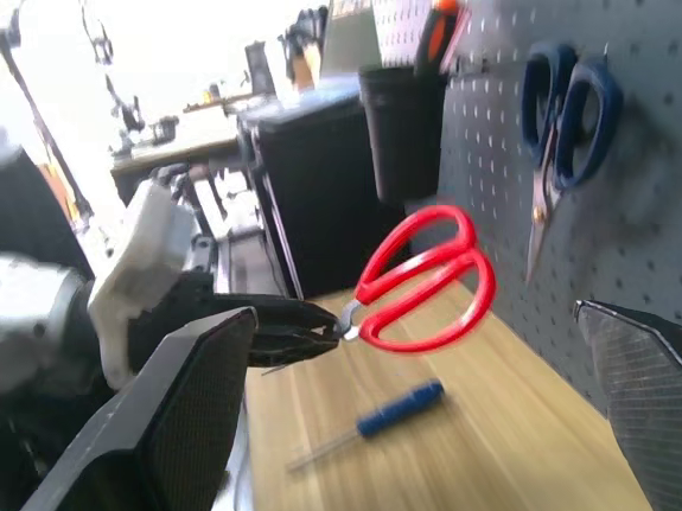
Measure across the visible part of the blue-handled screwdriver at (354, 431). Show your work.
Physical span ≈ 15.3 cm
Opposite edges: (288, 465), (442, 388)
Apparent span = √((442 - 288)² + (465 - 388)²) = 172 px
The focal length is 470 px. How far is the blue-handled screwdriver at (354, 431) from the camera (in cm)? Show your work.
Depth = focal length × physical span / apparent span = 470 × 15.3 / 172 = 41.8 cm
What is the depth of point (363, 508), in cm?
35.4
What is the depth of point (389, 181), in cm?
44.1
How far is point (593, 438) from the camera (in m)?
0.36
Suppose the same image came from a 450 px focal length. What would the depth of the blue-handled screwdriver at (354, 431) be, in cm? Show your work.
Depth = focal length × physical span / apparent span = 450 × 15.3 / 172 = 40.0 cm
